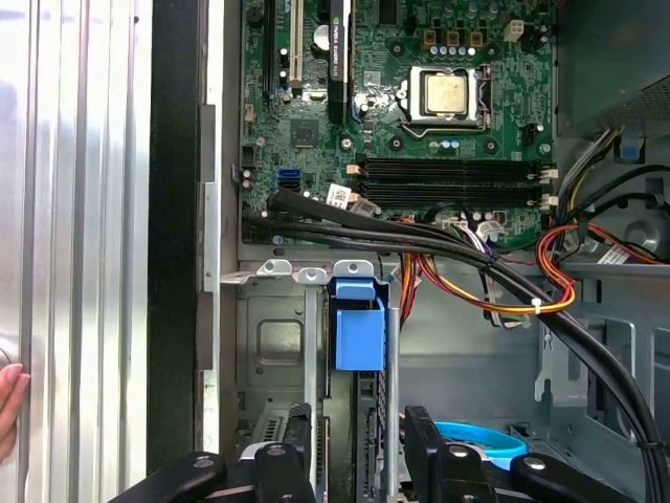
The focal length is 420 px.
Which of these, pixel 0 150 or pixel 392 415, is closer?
pixel 392 415

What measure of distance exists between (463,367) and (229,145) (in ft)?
0.822

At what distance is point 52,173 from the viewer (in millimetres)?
331

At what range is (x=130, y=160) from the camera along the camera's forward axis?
1.093 ft

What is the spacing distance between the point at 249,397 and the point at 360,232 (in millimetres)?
172

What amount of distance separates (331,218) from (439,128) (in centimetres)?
13.3

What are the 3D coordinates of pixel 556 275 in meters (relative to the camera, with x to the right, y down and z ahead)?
(0.150, 0.012, 0.279)

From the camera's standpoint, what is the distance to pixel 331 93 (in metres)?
0.256

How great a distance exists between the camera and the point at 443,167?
0.317m

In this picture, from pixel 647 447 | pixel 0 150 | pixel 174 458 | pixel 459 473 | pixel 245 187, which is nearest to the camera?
pixel 459 473

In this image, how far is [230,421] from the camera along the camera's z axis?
0.292 m

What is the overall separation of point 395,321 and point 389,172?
15.8cm

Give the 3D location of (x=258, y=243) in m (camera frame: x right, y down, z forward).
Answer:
(-0.059, -0.010, 0.318)

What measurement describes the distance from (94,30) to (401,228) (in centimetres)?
29.9

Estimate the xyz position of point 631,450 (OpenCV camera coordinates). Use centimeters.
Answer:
(17.5, 11.4, 24.2)

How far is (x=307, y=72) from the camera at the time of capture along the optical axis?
31.8 centimetres

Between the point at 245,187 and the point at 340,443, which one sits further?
the point at 245,187

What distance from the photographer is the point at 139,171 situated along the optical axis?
0.333 m

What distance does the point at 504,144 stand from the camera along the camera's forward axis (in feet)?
1.063

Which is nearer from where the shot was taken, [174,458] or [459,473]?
[459,473]

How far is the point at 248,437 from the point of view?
308 mm

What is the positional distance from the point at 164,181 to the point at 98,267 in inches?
8.46

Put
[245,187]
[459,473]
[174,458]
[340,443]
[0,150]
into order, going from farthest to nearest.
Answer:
[0,150]
[245,187]
[340,443]
[174,458]
[459,473]
